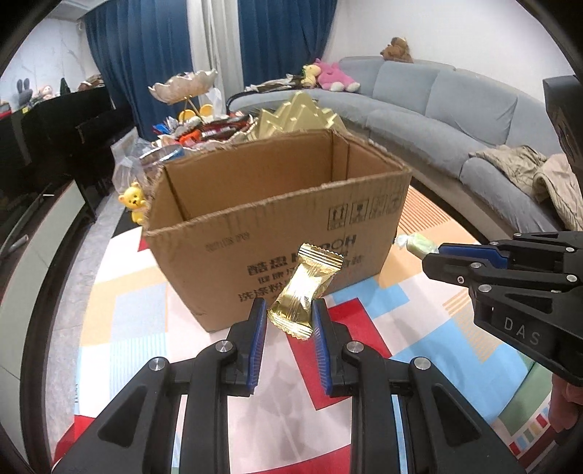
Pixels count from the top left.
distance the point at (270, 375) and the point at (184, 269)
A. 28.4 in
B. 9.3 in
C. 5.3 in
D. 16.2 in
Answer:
C
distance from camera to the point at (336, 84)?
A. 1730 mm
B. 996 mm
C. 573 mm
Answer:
A
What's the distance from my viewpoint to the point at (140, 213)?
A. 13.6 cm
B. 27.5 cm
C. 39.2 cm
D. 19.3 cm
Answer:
C
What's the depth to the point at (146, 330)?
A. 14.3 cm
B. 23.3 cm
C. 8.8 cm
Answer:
B
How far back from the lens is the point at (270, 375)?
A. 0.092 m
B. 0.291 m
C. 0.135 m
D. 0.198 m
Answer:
D
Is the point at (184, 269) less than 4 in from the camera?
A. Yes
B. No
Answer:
B
